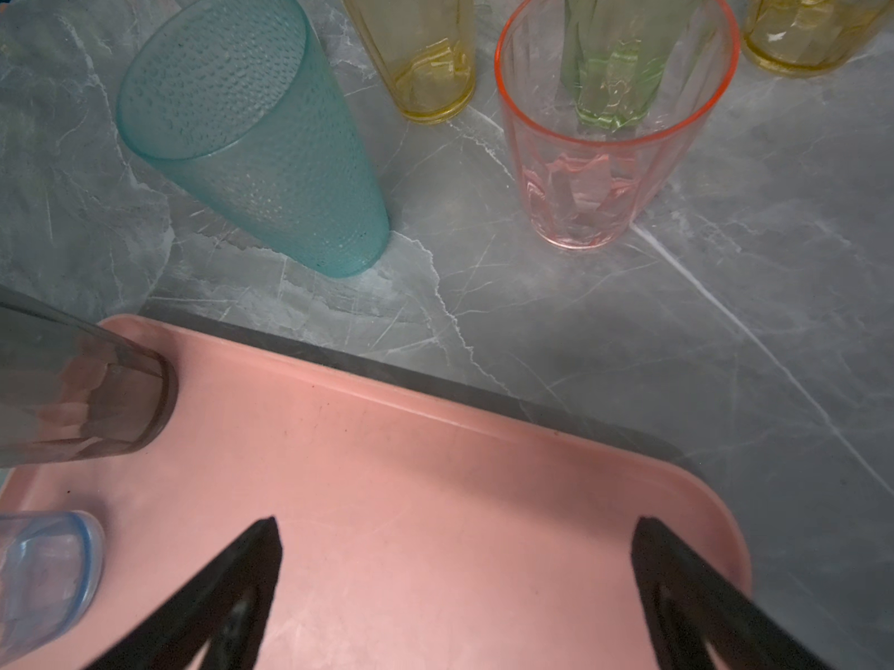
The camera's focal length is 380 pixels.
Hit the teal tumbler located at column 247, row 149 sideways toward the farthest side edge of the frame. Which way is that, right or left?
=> Right
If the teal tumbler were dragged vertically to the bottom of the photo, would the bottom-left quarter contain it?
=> Yes
